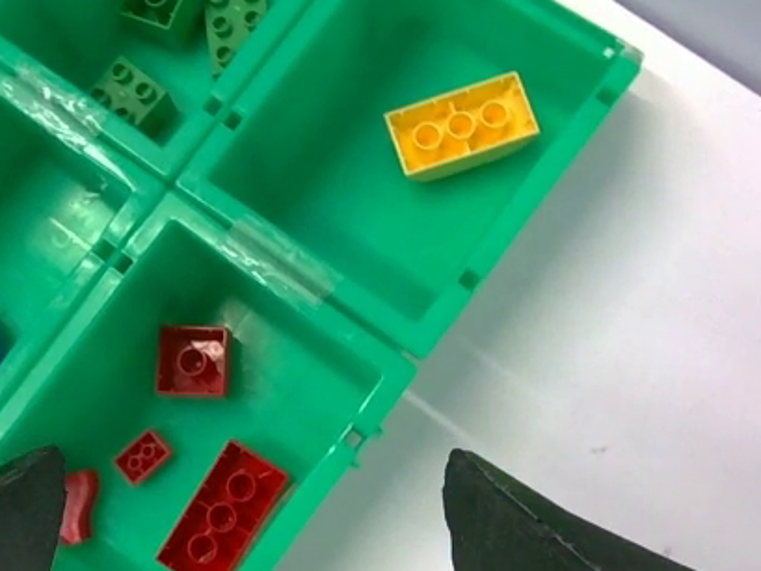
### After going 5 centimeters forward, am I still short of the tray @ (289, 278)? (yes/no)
yes

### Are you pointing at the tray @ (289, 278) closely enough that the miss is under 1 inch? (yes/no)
no

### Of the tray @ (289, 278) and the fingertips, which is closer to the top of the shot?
the tray @ (289, 278)

